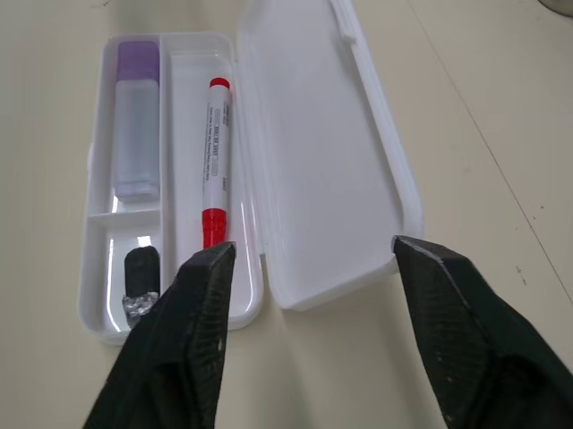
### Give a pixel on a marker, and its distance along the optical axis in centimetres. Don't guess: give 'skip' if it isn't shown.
x=216, y=161, 20 cm

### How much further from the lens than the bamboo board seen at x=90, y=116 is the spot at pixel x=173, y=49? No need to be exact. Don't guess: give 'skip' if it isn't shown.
skip

